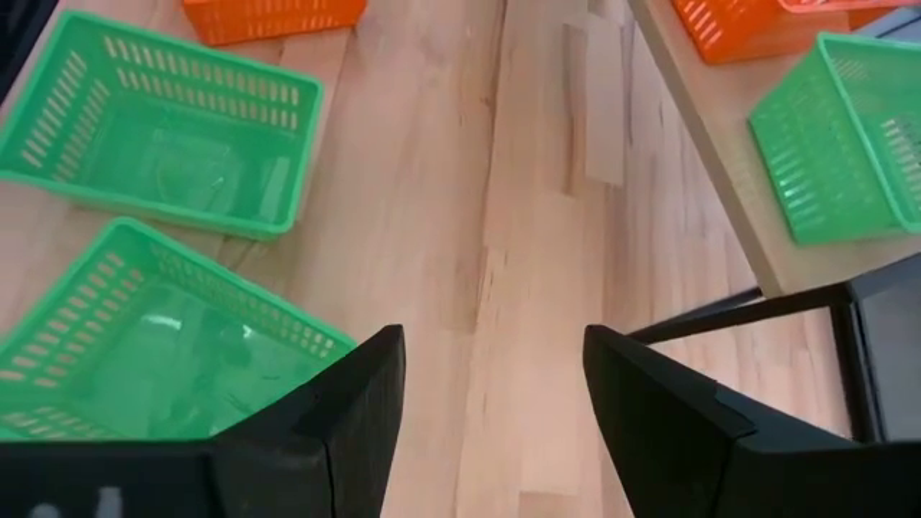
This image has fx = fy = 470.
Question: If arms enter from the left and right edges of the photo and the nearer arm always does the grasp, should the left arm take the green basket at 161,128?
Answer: yes

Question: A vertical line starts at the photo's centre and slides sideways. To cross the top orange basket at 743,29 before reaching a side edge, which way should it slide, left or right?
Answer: right

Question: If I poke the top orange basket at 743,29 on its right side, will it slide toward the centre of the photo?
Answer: yes

